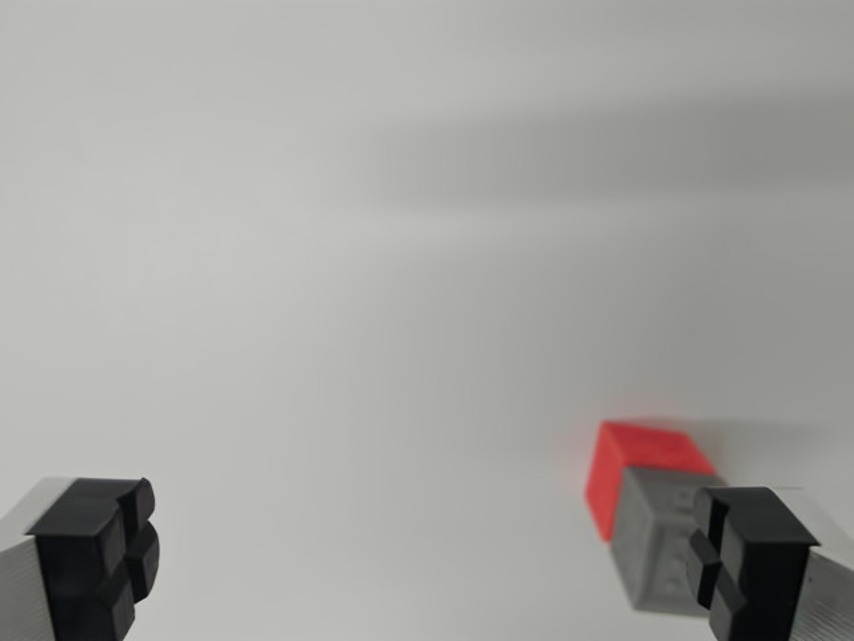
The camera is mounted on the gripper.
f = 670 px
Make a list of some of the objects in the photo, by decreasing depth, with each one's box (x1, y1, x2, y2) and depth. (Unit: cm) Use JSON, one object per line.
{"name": "red block", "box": [586, 422, 715, 541], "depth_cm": 39.8}
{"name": "gray block", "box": [611, 467, 725, 616], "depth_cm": 33.0}

